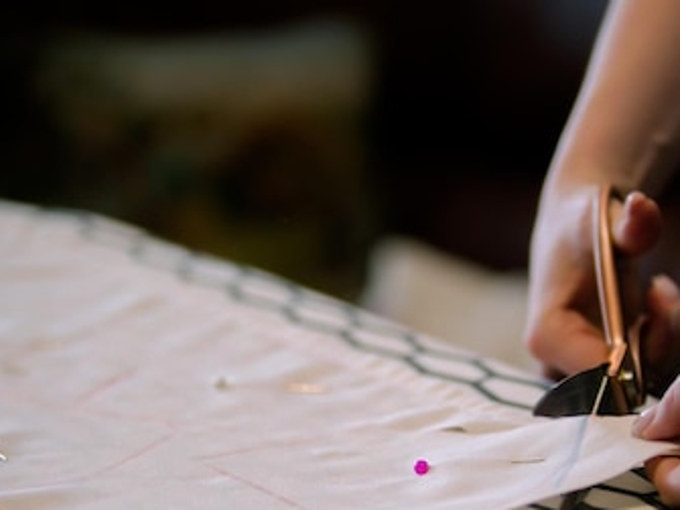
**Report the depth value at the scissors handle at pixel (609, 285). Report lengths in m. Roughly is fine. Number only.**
1.14

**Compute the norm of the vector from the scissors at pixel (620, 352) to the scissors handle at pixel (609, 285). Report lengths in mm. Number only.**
52

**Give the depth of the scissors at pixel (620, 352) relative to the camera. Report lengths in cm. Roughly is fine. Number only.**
110

